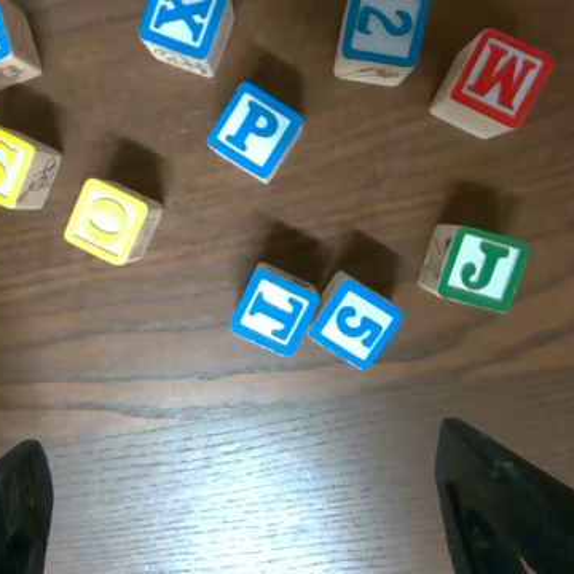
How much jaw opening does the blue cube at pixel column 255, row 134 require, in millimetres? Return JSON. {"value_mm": 30}
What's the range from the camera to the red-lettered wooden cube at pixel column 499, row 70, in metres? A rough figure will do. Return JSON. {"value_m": 0.20}
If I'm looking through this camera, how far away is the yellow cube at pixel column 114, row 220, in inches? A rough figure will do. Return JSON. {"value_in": 9}
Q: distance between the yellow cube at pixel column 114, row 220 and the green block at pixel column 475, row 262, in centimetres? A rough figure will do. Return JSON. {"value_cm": 15}
